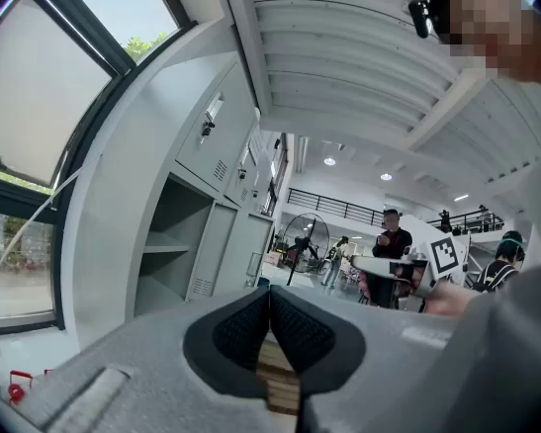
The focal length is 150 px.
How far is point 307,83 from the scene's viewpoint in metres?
1.300

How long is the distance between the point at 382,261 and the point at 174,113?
1.866ft

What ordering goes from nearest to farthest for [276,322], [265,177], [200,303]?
[200,303], [276,322], [265,177]

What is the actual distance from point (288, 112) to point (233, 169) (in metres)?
1.655

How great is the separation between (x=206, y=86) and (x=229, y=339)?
523 mm

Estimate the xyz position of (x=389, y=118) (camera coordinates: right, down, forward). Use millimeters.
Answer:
(1408, -1166, 1285)

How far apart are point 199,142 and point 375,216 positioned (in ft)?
24.547

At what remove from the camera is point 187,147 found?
1.132ft

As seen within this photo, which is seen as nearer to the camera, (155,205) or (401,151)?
(155,205)

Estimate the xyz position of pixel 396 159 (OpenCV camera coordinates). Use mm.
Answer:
(1678, -755, 1564)

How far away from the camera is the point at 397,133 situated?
142.0cm

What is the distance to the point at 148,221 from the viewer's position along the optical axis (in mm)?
291

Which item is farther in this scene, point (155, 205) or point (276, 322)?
point (155, 205)

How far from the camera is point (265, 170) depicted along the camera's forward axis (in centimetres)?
110.7

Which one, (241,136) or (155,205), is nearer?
(155,205)

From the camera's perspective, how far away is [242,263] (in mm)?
575

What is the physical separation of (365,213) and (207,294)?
7147 mm

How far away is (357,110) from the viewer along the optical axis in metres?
1.390

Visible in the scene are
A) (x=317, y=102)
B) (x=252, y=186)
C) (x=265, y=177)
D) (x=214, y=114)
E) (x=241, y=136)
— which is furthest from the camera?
(x=317, y=102)

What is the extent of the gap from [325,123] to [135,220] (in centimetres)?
205.4

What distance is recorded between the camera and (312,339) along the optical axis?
6.3cm

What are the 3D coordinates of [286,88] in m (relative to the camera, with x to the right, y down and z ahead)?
(0.184, -1.528, 1.439)

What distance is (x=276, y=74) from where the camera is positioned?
1.279 meters
